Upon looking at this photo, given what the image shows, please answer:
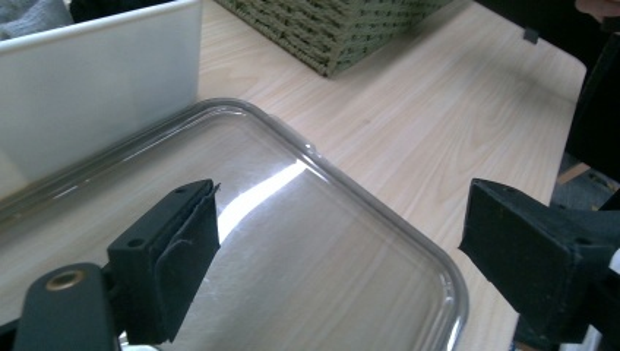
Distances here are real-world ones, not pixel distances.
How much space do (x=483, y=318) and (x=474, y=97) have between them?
222 mm

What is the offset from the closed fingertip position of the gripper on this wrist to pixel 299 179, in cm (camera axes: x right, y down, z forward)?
(-1.7, -0.5, 8.8)

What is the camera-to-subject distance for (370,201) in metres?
0.20

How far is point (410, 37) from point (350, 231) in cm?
26.9

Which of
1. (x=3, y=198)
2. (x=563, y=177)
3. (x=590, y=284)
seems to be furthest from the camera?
(x=563, y=177)

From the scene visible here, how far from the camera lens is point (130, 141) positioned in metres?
0.18

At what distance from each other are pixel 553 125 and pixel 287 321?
33.8 centimetres

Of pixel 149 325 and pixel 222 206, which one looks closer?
pixel 149 325

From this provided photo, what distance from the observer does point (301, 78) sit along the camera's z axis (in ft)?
0.87

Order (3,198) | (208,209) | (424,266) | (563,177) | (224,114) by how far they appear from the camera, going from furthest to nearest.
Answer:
(563,177) → (224,114) → (424,266) → (3,198) → (208,209)

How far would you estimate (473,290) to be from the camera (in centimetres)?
18.7

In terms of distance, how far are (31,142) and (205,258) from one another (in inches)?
4.53

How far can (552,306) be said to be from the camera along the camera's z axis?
0.07 m

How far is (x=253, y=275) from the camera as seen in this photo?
15.9cm

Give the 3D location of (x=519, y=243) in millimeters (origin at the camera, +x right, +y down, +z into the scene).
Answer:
(49, 16, 74)

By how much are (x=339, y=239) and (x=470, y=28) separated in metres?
0.38

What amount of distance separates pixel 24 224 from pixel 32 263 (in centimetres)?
2.1

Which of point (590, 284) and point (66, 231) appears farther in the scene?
point (66, 231)

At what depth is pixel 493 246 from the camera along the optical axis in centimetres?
8.3

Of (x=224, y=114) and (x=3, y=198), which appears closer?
(x=3, y=198)

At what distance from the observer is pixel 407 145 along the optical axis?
24.8 centimetres

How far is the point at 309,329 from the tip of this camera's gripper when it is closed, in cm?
7.7

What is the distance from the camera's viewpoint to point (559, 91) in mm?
375

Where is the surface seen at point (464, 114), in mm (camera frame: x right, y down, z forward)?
(143, -56, 294)

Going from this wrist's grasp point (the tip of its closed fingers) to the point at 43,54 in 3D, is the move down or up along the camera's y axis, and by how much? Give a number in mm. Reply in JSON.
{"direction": "up", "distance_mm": 53}

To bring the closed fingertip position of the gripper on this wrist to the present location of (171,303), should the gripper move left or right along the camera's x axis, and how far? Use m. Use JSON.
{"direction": "left", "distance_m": 0.040}

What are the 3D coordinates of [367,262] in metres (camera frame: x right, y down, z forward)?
(0.032, 0.049, 0.180)
